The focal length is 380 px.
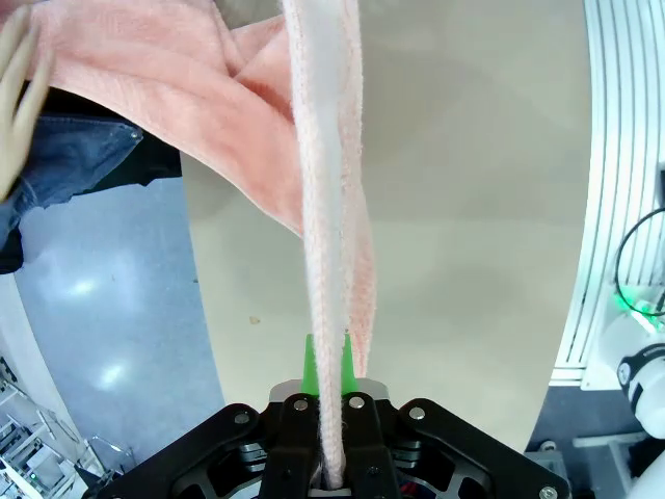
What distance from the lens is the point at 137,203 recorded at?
5.629ft

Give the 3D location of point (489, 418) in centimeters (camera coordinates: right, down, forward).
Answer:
(27.1, 27.9, 56.6)

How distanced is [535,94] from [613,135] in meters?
0.245

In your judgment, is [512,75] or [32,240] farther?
[32,240]

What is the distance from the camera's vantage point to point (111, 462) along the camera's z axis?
2846 millimetres

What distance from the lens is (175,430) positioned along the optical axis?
2.277 meters

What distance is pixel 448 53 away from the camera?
0.411 metres

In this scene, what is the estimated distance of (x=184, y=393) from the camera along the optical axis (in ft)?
6.914

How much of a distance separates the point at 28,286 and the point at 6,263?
0.335m

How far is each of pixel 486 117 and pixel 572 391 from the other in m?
1.702

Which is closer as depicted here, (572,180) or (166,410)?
(572,180)

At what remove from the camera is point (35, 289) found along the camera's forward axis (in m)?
2.285

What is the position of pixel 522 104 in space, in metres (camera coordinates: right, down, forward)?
(0.239, -0.189, 0.406)

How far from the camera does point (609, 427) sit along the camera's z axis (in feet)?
4.994

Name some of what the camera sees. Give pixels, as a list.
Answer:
- towel (323,209)

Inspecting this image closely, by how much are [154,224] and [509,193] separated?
66.54 inches

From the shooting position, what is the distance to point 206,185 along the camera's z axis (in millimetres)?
564

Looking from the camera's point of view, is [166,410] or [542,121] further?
[166,410]
